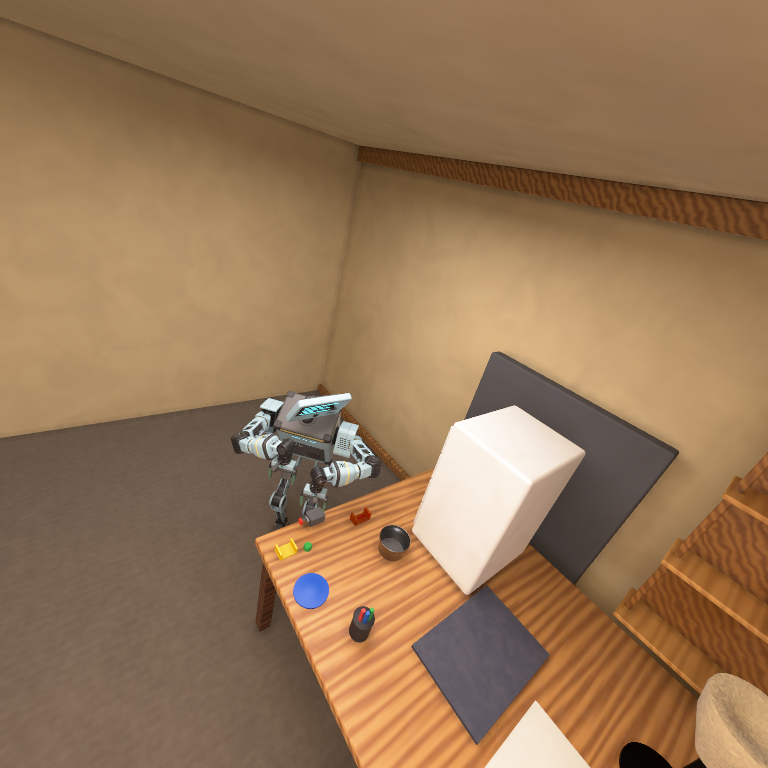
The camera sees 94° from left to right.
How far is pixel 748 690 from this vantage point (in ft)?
3.83

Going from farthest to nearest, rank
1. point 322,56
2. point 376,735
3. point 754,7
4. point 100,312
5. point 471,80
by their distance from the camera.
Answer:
point 100,312 → point 376,735 → point 322,56 → point 471,80 → point 754,7

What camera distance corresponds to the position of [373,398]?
3829mm

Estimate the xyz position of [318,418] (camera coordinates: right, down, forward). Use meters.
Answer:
(-0.386, 0.203, 2.104)

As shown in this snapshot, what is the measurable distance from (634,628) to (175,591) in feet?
8.30

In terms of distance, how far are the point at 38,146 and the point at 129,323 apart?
1.25 m

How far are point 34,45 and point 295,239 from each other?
191.6 centimetres

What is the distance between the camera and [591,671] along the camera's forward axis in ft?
5.43

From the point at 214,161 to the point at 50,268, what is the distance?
1421mm

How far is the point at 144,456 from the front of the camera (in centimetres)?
306.3

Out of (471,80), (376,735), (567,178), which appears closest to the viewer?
(471,80)

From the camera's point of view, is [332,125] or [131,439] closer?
[332,125]

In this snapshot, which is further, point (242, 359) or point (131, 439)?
point (242, 359)

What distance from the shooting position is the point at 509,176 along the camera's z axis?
7.535 ft

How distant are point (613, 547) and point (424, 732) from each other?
1.51m

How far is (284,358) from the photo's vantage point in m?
4.12

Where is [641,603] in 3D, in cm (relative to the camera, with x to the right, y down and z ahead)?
(130.8, 111.5, 181.4)

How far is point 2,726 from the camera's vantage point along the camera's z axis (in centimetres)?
158.0

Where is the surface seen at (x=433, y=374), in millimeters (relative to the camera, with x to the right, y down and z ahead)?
(431, -83, 3108)

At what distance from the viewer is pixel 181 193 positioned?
278.3cm

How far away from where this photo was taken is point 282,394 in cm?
436.8

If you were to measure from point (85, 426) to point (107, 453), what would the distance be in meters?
0.45
